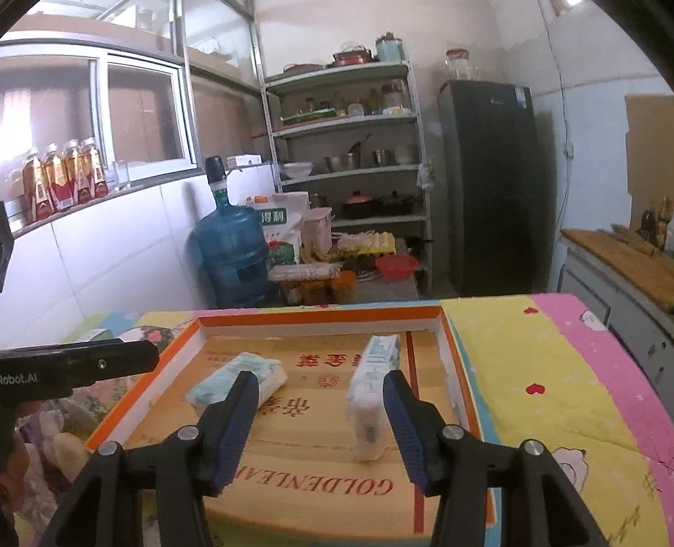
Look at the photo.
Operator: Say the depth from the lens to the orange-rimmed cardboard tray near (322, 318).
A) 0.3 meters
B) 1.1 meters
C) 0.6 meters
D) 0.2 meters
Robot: A
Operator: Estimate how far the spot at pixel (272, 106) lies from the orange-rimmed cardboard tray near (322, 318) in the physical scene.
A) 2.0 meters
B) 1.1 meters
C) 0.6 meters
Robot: A
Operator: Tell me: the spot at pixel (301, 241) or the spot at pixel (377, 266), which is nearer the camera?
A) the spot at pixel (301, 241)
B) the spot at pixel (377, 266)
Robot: B
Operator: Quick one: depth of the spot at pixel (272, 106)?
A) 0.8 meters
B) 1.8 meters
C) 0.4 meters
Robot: B
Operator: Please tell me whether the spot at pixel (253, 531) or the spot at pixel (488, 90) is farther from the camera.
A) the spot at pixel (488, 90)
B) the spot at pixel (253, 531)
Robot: A
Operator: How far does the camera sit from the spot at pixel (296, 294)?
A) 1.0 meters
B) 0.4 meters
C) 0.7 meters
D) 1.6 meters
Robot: A
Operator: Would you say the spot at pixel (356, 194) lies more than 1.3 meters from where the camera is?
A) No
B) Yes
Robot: B
